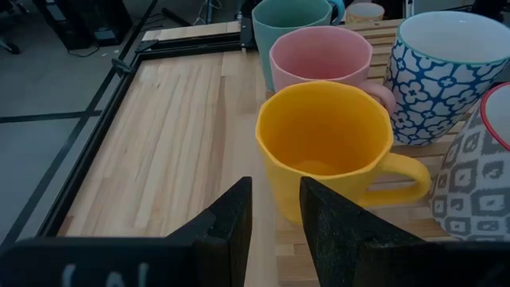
1. How far off is the orange mug near column 327, row 152 from the hand's fingertips?
a) 51.2 centimetres b) 7.2 centimetres c) 13.8 centimetres d) 26.6 centimetres
c) 13.8 centimetres
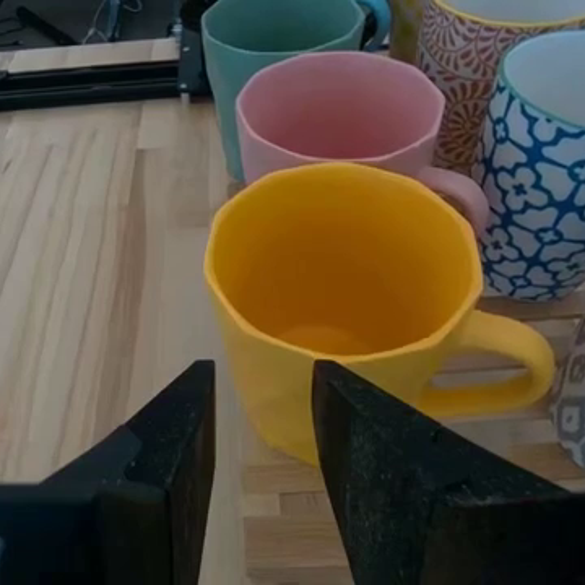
2. How far off is the orange mug near column 353, row 309 from the hand's fingertips?
a) 13.6 centimetres b) 7.9 centimetres
a) 13.6 centimetres
